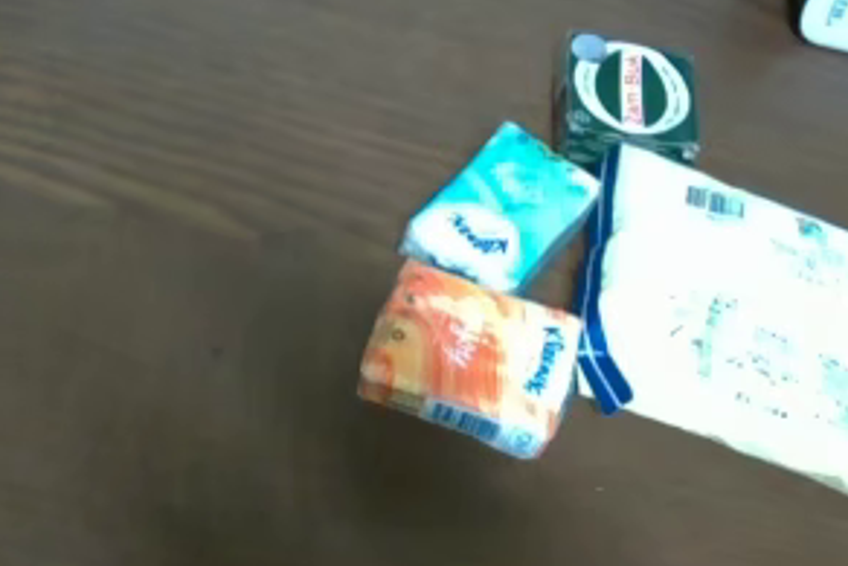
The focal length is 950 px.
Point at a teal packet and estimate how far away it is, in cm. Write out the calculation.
Position in the image: (495, 224)
Opposite edges: (458, 178), (548, 260)
Apparent size = √((548 − 458)² + (260 − 178)²) = 122 px
Actual size ≈ 4.9 cm
Depth = focal length × actual size / apparent size = 950 × 4.9 / 122 = 38.2 cm
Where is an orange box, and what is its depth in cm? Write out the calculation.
Position in the image: (469, 358)
Opposite edges: (376, 328), (569, 393)
Apparent size = √((569 − 376)² + (393 − 328)²) = 204 px
Actual size ≈ 7.4 cm
Depth = focal length × actual size / apparent size = 950 × 7.4 / 204 = 34.5 cm
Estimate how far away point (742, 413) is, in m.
0.353
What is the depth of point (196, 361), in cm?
35.5
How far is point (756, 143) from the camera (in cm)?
46.6
